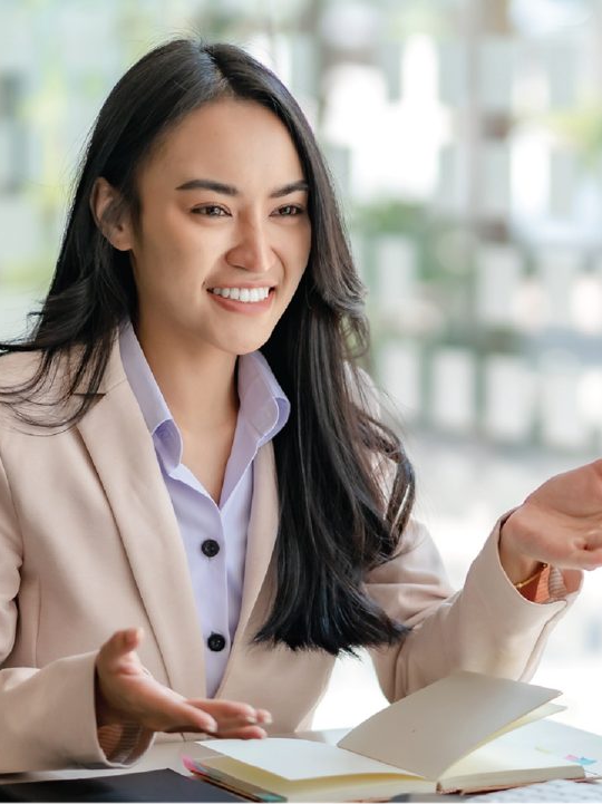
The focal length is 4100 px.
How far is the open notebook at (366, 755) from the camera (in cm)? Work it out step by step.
Edge pixels: (198, 743), (552, 713)
Physical size ~ 27.7 cm
Size in the image = sqrt((552 - 198)**2 + (743 - 713)**2) = 355 px
Distance = focal length * physical size / size in the image = 4100 * 27.7 / 355 = 319.9 cm
